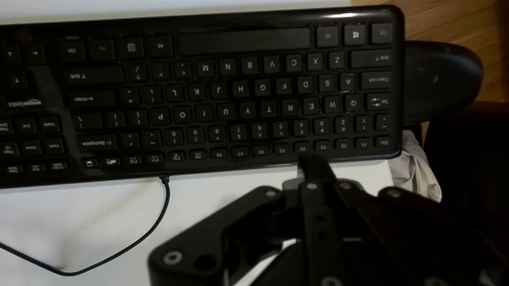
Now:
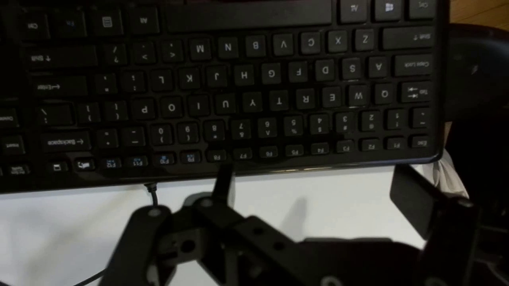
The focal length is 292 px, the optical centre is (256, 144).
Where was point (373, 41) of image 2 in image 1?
[344, 61]
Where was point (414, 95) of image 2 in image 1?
[377, 104]
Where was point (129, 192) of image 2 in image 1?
[146, 183]
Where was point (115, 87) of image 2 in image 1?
[137, 99]
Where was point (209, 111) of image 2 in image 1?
[212, 117]
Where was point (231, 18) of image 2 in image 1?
[230, 43]
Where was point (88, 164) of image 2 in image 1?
[115, 161]
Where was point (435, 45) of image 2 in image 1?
[393, 64]
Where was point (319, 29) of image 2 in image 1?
[300, 52]
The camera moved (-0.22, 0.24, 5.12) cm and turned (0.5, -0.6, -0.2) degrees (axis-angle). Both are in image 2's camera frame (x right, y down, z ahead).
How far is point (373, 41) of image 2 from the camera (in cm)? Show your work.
Match in image 1: (344, 61)
Lens distortion: small
Corrected for the turn = (344, 61) rotated by (-0.5, 0.6, 0.2) degrees = (347, 64)
Shift in x = 347 − 373 = -26 px
Pixels from centre = 347 − 256 = 91 px
Depth = (focal length × move right − pixels from centre × move ahead) / shift = (292 × (-0.22) − 91 × 5.12) / (-26) = (-64.24 − 465.92) / (-26) = -530.16 / (-26) = 20.4 cm
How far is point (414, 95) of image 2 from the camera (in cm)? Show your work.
Match in image 1: (377, 104)
Lens distortion: small
Corrected for the turn = (377, 104) rotated by (-0.5, 0.6, 0.2) degrees = (381, 107)
Shift in x = 381 − 414 = -33 px
Pixels from centre = 381 − 256 = 125 px
Depth = (focal length × move right − pixels from centre × move ahead) / shift = (292 × (-0.22) − 125 × 5.12) / (-33) = (-64.24 − 640) / (-33) = -704.24 / (-33) = 21.3 cm
